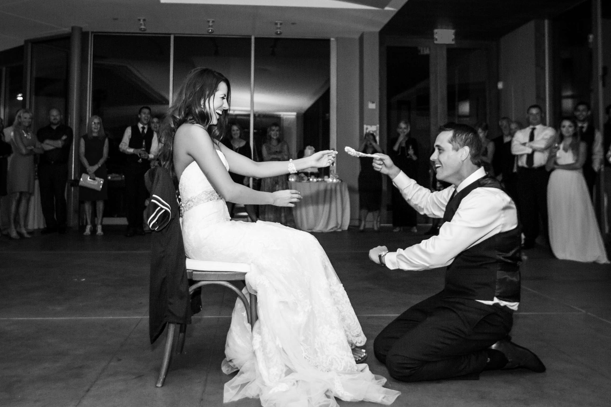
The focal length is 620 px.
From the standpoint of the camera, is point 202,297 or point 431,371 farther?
point 202,297

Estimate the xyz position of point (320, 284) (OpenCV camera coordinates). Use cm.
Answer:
(6, 32, 244)

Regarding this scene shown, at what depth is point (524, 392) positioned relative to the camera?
237 centimetres

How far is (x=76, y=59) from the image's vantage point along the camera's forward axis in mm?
9491

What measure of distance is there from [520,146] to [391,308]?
11.4ft

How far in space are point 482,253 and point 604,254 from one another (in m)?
3.93

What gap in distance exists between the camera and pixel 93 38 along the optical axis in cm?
995

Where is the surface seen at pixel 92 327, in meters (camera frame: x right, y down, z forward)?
(-1.16, 0.68, 3.38)

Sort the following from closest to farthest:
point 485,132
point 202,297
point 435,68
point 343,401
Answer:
point 343,401 < point 202,297 < point 485,132 < point 435,68

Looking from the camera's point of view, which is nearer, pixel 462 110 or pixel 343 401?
pixel 343 401

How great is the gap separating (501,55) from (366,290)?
24.1 feet

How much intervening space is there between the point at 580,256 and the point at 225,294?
3.53m

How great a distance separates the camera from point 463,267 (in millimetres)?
2574

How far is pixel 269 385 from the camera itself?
2250 millimetres

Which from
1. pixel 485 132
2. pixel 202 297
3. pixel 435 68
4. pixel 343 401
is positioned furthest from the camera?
pixel 435 68

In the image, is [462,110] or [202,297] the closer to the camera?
[202,297]

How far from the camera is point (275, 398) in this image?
2179mm

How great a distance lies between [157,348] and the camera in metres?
2.97

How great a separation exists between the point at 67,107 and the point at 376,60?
4.95 meters

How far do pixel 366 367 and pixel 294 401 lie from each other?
0.40 m

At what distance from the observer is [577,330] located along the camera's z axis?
3.31 meters

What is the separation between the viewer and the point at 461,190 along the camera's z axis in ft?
8.70

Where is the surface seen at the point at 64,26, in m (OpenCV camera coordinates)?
(-3.66, -2.68, 9.37)
